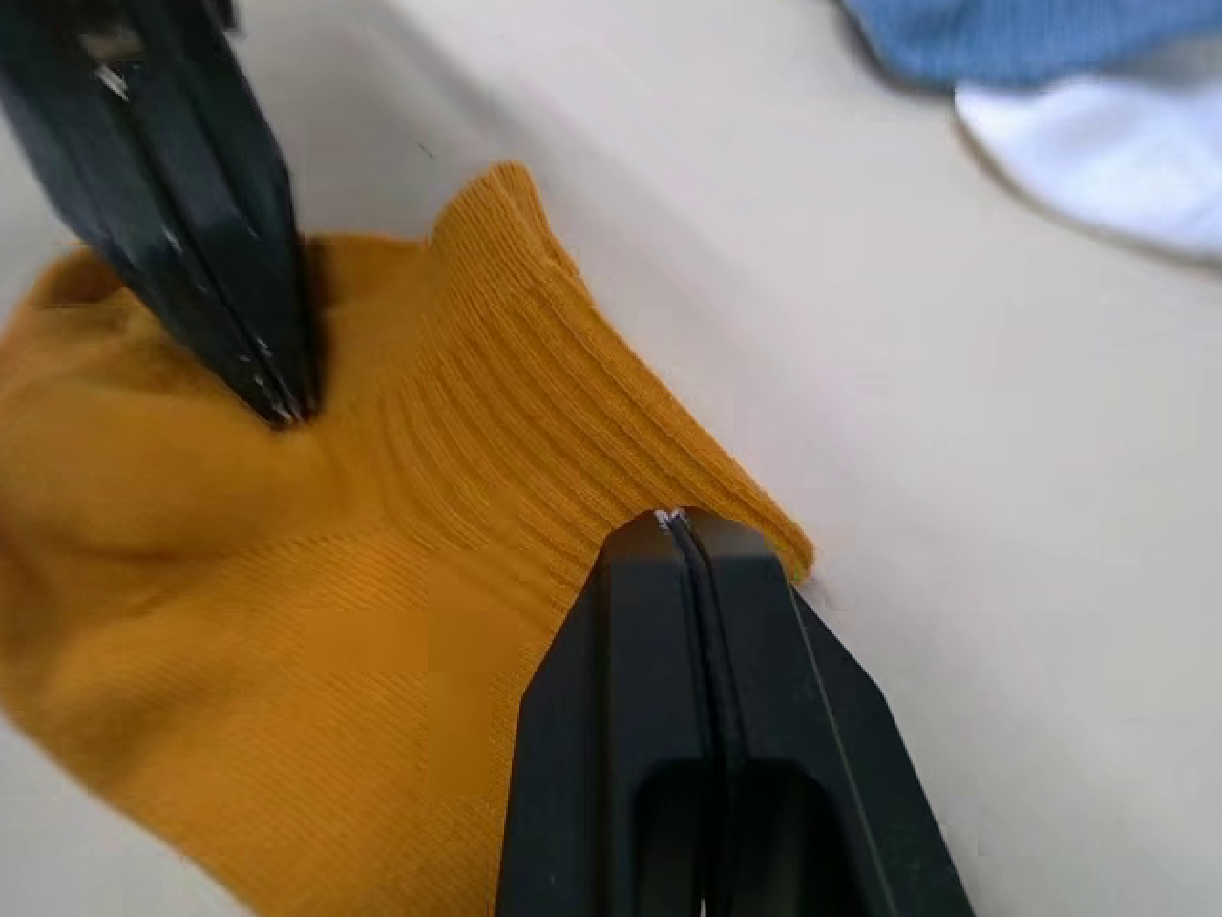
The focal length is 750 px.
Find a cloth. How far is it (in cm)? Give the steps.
Pixel: (273, 639)
Edges: (88, 784), (571, 265)
Span in pixels = √((571 − 88)² + (784 − 265)²) = 709 px
Actual span ≈ 9.3 cm
Distance from the camera = focal length × actual span / span in pixels = 750 × 9.3 / 709 = 9.8 cm
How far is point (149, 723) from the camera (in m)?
0.093
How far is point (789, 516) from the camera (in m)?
0.118
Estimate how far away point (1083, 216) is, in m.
0.151
